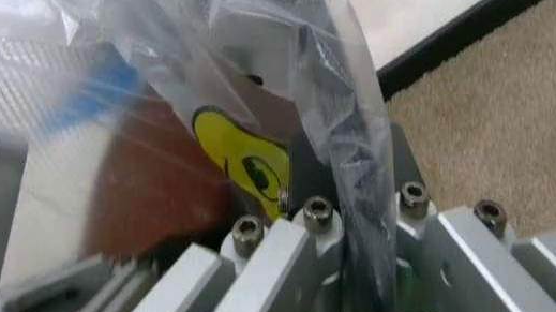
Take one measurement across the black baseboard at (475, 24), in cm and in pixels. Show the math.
True size ≈ 4.6 cm
Endpoints: (466, 11), (483, 35)
Size in the image = sqrt((483 - 466)^2 + (35 - 11)^2) = 29 px
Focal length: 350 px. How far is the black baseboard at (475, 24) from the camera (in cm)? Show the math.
Depth = focal length * true size / size in the image = 350 * 4.6 / 29 = 55.5 cm
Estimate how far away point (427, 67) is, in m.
0.558
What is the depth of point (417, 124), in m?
0.528
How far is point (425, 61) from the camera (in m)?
0.552
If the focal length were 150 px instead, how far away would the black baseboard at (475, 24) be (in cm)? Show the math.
Depth = focal length * true size / size in the image = 150 * 4.6 / 29 = 23.8 cm
